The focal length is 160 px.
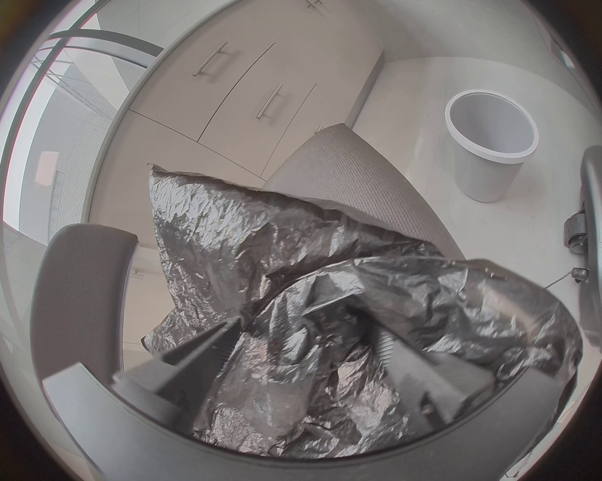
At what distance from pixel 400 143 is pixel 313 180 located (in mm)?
660

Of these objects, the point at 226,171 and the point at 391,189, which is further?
the point at 226,171

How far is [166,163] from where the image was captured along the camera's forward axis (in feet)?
1.070

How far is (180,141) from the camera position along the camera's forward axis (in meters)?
0.326

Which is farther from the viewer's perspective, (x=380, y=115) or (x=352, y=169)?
(x=380, y=115)

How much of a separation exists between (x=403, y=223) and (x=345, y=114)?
2.639 ft

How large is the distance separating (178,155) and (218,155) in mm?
112

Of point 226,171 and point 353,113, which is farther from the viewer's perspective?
point 353,113

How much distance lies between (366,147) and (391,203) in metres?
0.076

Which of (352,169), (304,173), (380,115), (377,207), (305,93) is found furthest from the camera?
(380,115)

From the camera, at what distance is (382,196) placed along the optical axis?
0.357 feet

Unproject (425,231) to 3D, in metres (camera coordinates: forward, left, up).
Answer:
(0.087, -0.078, 0.006)

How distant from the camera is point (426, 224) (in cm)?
8.8

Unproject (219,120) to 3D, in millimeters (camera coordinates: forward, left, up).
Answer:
(363, 229, 340)

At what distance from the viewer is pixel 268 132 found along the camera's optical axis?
1.532 feet

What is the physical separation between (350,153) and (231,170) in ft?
1.378

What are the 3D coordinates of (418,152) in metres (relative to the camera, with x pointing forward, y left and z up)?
(0.489, -0.455, 0.342)

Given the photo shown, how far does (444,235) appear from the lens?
84mm

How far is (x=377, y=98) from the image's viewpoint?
680 mm

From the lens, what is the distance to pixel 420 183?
0.468 metres

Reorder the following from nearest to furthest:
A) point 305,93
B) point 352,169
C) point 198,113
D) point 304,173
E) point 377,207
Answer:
point 377,207
point 352,169
point 304,173
point 198,113
point 305,93

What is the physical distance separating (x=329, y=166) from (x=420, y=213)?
3.70 inches

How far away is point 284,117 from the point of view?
0.475m
